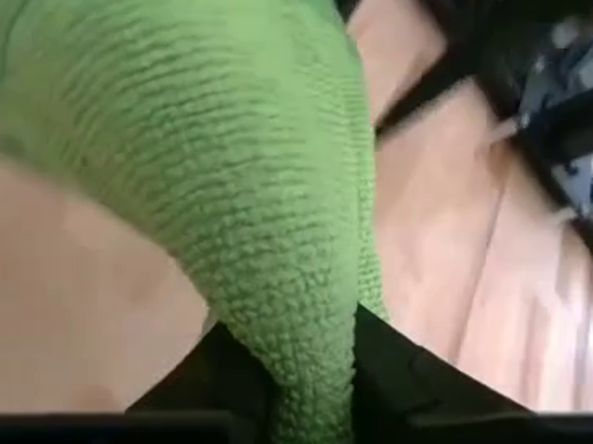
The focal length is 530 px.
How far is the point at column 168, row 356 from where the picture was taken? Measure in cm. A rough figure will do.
about 20 centimeters
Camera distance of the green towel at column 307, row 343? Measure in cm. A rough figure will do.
about 7 centimeters
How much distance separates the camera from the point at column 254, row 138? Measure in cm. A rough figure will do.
about 7 centimeters
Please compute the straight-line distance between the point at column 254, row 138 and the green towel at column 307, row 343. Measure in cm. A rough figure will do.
about 3 centimeters
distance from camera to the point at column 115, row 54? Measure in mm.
about 73 millimeters
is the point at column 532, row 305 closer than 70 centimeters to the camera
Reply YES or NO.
YES
